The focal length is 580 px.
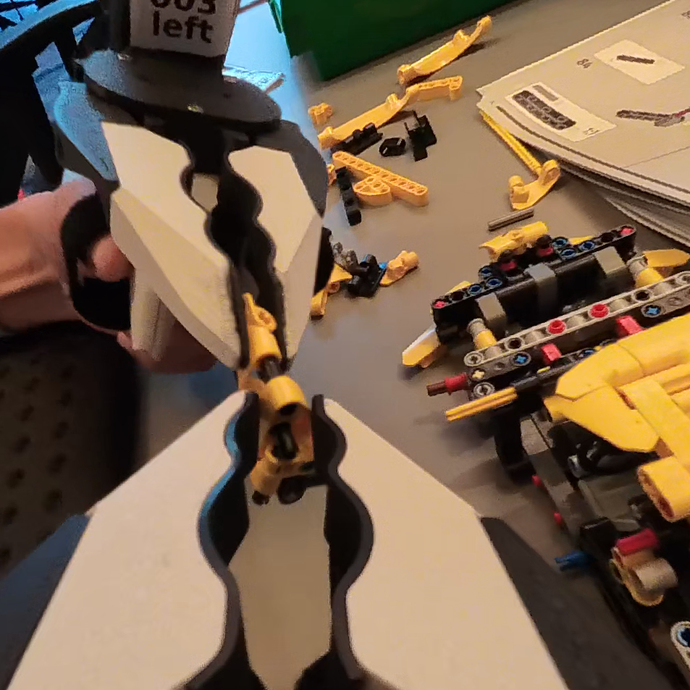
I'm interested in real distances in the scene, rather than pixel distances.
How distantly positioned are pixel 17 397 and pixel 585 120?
0.34 metres

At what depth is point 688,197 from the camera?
0.876 feet

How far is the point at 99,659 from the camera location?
0.206 feet

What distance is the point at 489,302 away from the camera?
253 millimetres

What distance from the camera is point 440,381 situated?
26.6 centimetres

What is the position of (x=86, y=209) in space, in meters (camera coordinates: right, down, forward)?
(-0.085, -0.041, 0.194)

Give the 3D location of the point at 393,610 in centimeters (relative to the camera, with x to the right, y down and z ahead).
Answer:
(0.6, 3.6, 7.3)

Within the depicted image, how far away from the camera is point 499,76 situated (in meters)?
0.44

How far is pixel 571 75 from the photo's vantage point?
1.337 feet

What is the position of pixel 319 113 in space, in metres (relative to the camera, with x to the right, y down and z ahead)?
(-0.022, -0.157, 0.461)

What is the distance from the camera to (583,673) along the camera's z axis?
6.6 cm

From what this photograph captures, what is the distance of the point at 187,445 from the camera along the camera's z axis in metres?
0.11

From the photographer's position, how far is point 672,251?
27.6cm

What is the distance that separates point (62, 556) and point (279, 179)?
15.6 centimetres
